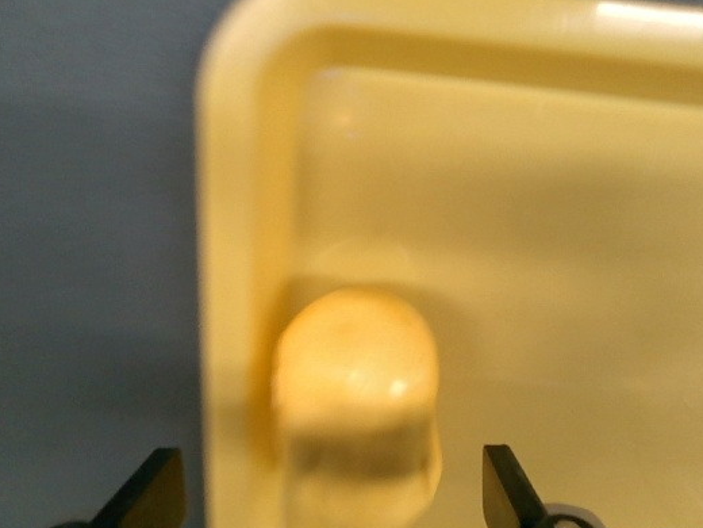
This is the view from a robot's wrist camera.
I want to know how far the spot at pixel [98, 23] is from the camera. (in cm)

17 cm

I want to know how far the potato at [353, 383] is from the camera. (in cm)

16 cm

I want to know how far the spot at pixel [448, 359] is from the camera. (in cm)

20 cm

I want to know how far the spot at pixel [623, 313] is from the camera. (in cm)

20 cm

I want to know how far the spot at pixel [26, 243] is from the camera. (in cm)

20 cm

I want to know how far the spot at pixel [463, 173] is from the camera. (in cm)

18 cm

